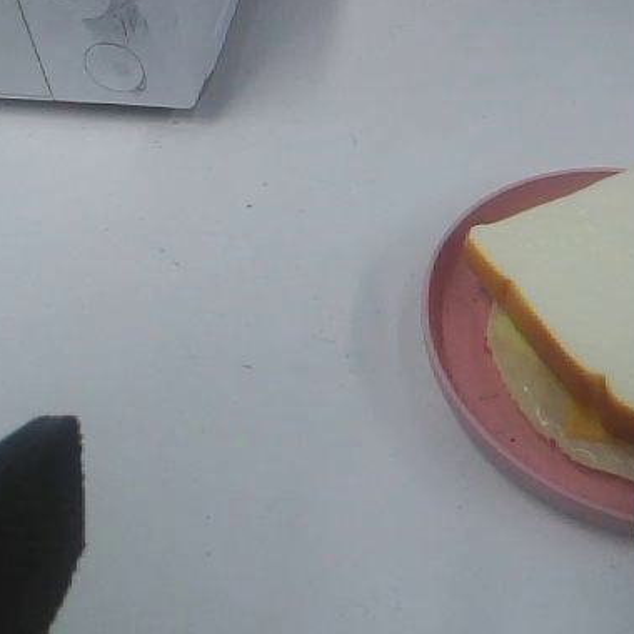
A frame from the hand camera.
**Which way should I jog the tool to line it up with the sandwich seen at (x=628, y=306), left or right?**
right

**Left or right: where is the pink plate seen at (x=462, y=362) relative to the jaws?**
right

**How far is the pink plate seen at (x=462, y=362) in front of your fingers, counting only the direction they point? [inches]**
10.2

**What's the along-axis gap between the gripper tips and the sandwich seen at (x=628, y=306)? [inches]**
9.1

